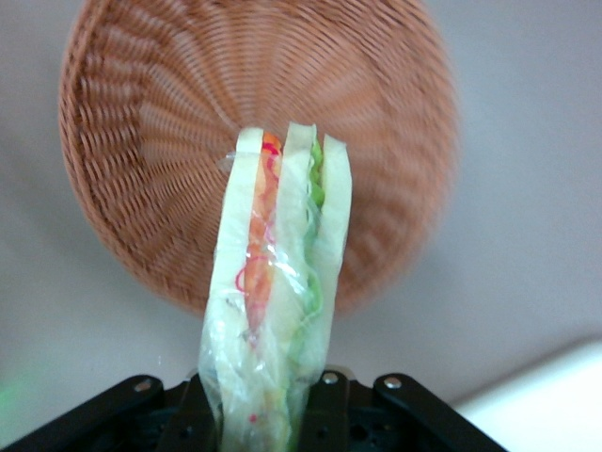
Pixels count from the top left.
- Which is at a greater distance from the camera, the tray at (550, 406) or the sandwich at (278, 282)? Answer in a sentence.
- The more distant is the tray.
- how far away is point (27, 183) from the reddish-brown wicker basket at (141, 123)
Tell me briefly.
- Roughly 15.2 cm.
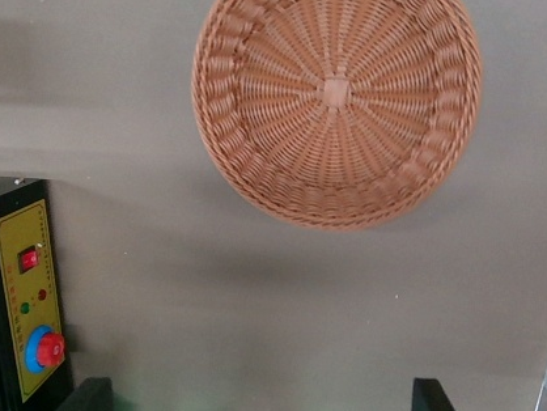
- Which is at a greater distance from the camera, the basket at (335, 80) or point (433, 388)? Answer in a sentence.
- The more distant is the basket at (335, 80).
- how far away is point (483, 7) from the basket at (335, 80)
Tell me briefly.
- Roughly 17.0 cm.
